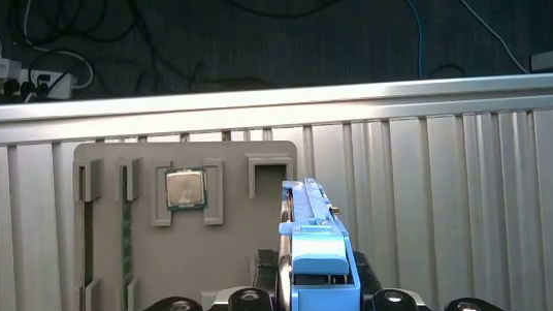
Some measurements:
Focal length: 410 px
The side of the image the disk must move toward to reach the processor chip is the left.
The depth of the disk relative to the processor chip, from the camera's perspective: closer.
